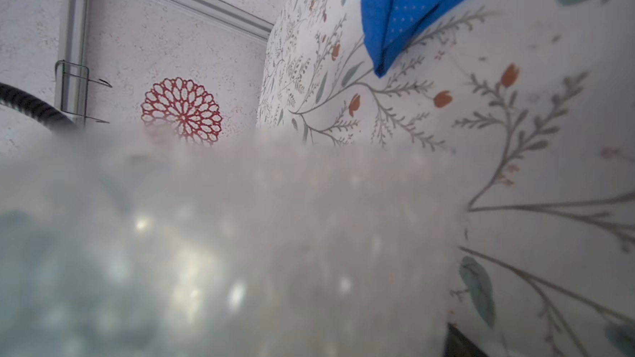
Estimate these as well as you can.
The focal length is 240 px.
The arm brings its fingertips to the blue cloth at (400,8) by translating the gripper 4.1 cm to the right, 11.2 cm up and 8.3 cm forward.
